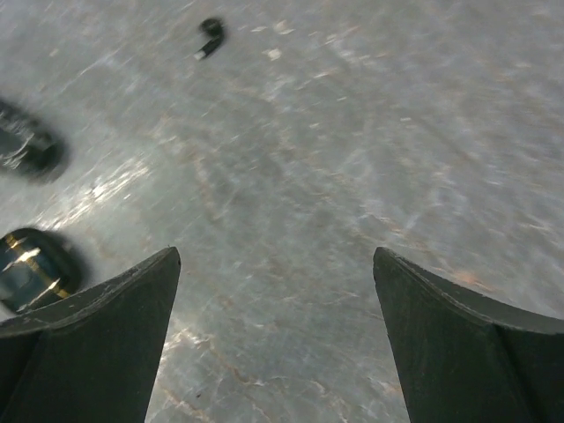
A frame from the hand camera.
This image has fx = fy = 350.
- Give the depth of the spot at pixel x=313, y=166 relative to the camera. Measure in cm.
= 26.0
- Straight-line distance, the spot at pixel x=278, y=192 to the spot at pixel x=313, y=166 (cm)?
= 3.4
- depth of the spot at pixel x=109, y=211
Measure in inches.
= 9.1
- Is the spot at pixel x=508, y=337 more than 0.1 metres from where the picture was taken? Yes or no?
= no
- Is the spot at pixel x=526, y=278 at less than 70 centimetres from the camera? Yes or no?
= yes
